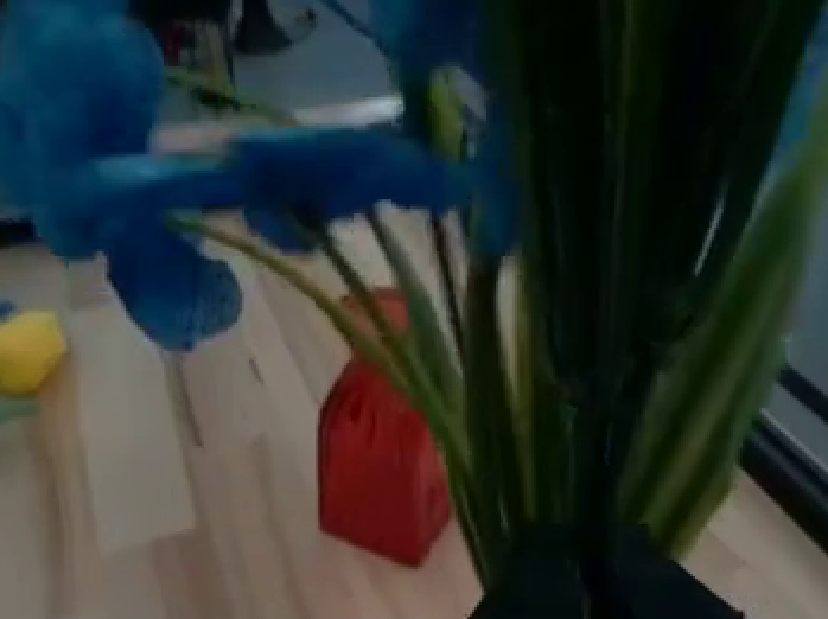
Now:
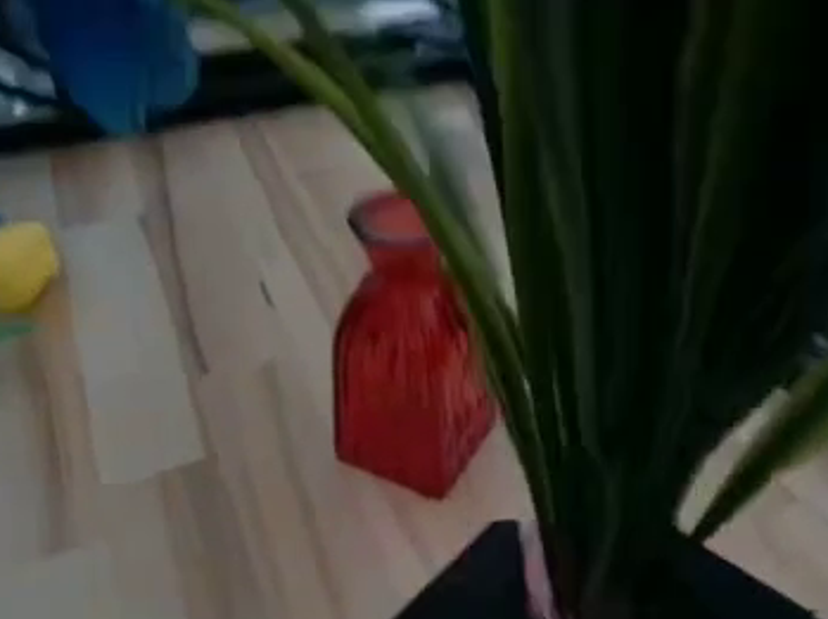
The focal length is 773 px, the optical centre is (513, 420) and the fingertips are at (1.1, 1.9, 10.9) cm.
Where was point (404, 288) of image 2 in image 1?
[383, 371]
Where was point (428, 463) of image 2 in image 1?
[404, 532]
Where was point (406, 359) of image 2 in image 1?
[384, 434]
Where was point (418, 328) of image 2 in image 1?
[395, 405]
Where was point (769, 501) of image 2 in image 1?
[718, 560]
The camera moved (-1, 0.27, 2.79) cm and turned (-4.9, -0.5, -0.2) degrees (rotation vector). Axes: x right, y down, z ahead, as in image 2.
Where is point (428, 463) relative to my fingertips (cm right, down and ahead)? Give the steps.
In image 1: (404, 532)
Lens distortion: small
Without the rotation = (404, 532) rotated by (4.9, 0.5, 0.2) degrees = (412, 465)
Shift in x = 412 - 428 = -16 px
Pixels from centre = 412 - 513 = -101 px
Depth = (focal length · move right - pixels from centre · move ahead) / shift = (773 · (-1) - (-101) · 2.79) / (-16) = (-773 - (-281.79)) / (-16) = -491.21 / (-16) = 30.7 cm
Right of the camera = (x - centre x) · depth / focal length = (428 - 513) · 30.7 / 773 = -3.4 cm
Down from the camera = (y - centre y) · depth / focal length = (463 - 420) · 30.7 / 773 = 1.7 cm
Offset = (right, down, depth) - fingertips = (-3.4, 1.7, 30.7) - (1.1, 1.9, 10.9) = (-4.5, -0.2, 19.8) cm
Between the fingers? no
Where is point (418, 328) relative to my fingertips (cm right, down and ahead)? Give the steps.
In image 1: (395, 405)
Lens distortion: small
Without the rotation = (395, 405) rotated by (4.9, 0.5, 0.2) degrees = (401, 338)
Shift in x = 401 - 418 = -17 px
Pixels from centre = 401 - 513 = -112 px
Depth = (focal length · move right - pixels from centre · move ahead) / shift = (773 · (-1) - (-112) · 2.79) / (-17) = (-773 - (-312.48)) / (-17) = -460.52 / (-17) = 27.1 cm
Right of the camera = (x - centre x) · depth / focal length = (418 - 513) · 27.1 / 773 = -3.3 cm
Down from the camera = (y - centre y) · depth / focal length = (328 - 420) · 27.1 / 773 = -3.2 cm
Offset = (right, down, depth) - fingertips = (-3.3, -3.2, 27.1) - (1.1, 1.9, 10.9) = (-4.4, -5.1, 16.2) cm
Between the fingers? no
